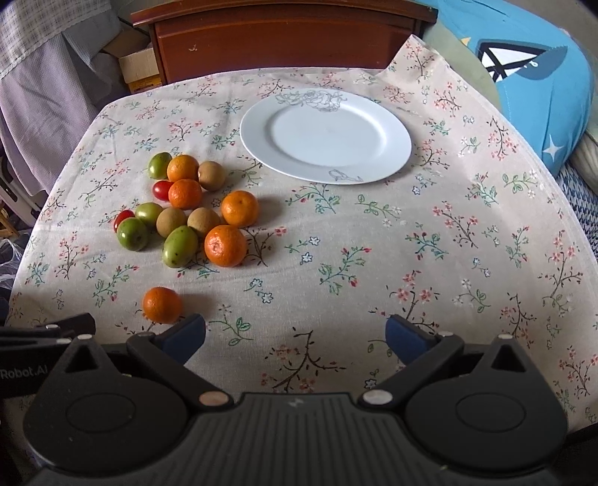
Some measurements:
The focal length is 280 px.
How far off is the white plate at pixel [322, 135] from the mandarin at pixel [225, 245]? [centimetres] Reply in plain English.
About 19.1 cm apart.
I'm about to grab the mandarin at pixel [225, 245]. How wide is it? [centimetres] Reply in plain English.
It's about 3.3 cm across.
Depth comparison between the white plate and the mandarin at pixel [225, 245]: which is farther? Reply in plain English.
The white plate is deeper.
